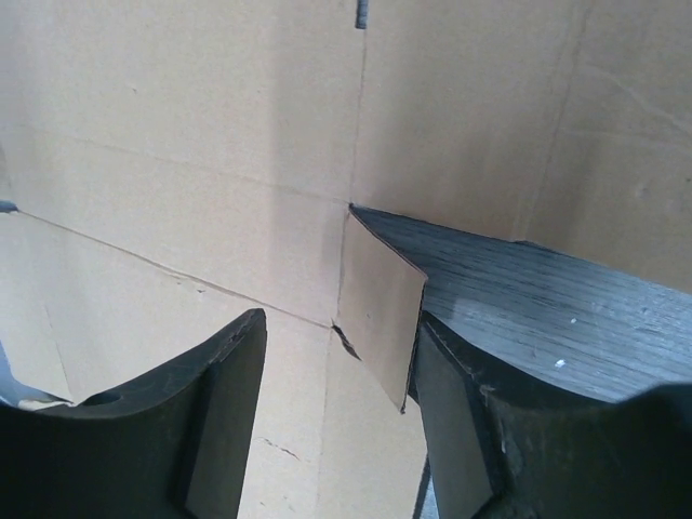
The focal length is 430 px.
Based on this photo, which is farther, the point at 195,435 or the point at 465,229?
the point at 465,229

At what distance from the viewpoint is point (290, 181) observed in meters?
0.177

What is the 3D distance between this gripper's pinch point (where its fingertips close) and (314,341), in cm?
5.9

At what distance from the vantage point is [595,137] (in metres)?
0.121

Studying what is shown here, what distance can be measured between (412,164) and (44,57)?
0.213m

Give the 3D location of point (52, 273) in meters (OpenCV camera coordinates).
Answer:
(-0.211, 0.006, 0.309)

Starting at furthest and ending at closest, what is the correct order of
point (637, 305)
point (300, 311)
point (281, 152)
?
point (300, 311)
point (281, 152)
point (637, 305)

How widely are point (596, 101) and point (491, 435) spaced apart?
0.329 feet

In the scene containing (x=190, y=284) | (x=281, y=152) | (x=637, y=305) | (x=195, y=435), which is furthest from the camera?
(x=190, y=284)

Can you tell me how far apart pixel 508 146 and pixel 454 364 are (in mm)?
77

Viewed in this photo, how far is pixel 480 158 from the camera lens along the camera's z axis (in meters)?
0.138

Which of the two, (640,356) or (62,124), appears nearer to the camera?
(640,356)

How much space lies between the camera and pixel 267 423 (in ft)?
0.809

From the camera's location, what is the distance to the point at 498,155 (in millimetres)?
135

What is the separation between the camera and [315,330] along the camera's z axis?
0.659 feet

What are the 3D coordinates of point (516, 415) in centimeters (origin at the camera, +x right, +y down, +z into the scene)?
(2.5, 2.1, 5.9)

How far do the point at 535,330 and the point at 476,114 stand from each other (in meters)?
0.078

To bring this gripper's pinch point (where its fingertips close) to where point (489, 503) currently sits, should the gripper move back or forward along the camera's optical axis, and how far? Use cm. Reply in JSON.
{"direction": "back", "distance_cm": 7.5}

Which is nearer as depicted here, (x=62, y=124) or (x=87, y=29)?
(x=87, y=29)

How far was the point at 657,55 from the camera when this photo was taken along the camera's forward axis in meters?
0.109

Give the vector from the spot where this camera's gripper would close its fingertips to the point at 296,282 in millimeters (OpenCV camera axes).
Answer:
(-18, -9, 47)

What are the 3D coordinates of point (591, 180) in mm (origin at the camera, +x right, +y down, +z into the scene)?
(75, -25, 125)

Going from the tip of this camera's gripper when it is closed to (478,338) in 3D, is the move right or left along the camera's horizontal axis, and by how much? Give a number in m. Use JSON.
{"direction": "right", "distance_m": 0.055}

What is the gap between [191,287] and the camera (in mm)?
234

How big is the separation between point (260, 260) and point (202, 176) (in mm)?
48

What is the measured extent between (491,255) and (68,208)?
0.256 metres

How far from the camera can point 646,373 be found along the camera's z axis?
138mm
